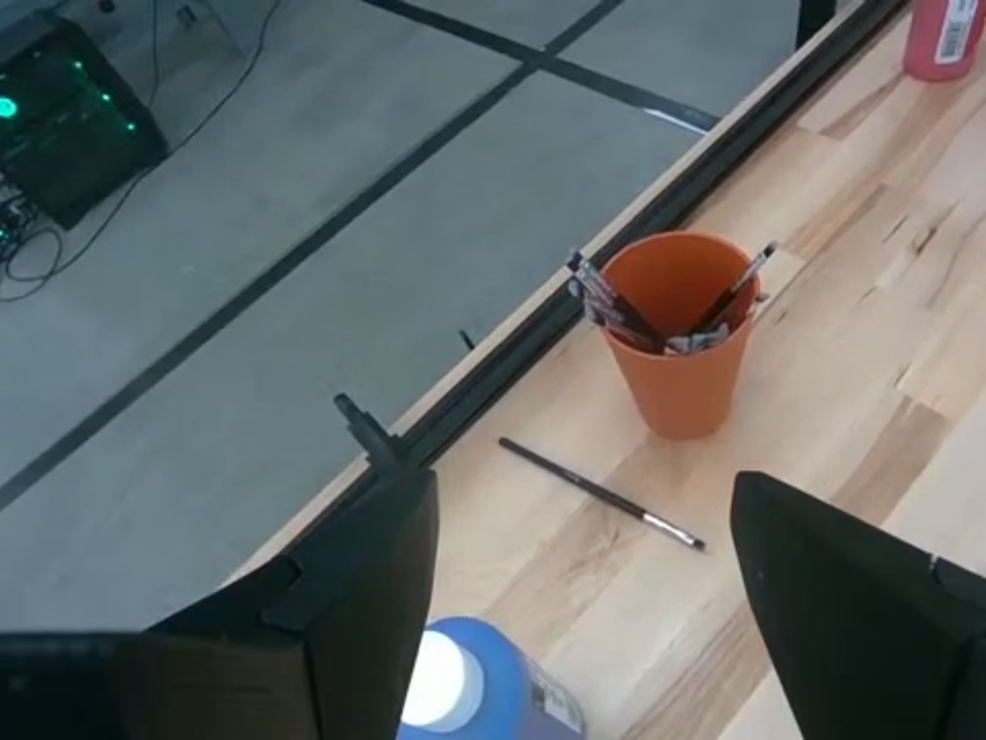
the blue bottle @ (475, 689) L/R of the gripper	left
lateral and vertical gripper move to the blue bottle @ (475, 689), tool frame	1.2 in to the left, 4.2 in down
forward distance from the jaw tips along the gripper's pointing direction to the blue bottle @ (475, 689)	2.6 in
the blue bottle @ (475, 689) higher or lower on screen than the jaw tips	lower
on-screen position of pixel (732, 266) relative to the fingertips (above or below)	above
